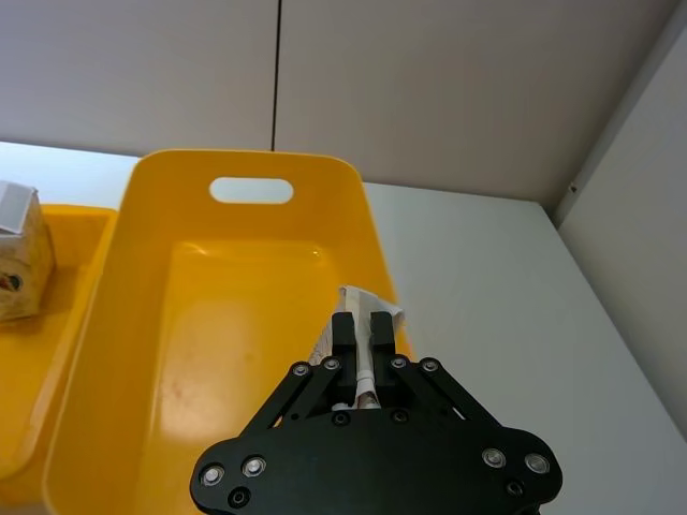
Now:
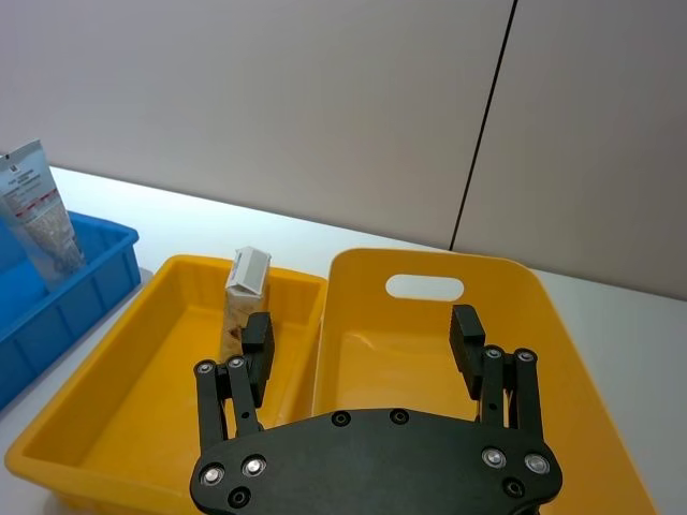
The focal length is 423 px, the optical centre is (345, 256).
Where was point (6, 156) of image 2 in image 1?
out of view
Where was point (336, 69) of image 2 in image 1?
out of view
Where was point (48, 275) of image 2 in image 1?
out of view
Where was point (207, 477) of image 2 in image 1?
on the gripper
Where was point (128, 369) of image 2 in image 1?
out of view
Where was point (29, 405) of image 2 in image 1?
out of view
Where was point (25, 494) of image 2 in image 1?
out of view
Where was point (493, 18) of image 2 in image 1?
out of view
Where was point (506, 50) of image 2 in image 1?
out of view
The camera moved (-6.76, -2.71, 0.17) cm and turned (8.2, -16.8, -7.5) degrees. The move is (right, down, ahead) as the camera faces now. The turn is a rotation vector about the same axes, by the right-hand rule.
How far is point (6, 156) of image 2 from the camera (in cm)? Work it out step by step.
Same point in image 1: out of view, so can't triangulate
Estimated depth ~ 37.3 cm
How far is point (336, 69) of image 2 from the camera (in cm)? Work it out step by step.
Same point in image 1: out of view, so can't triangulate
Estimated depth ~ 46.8 cm
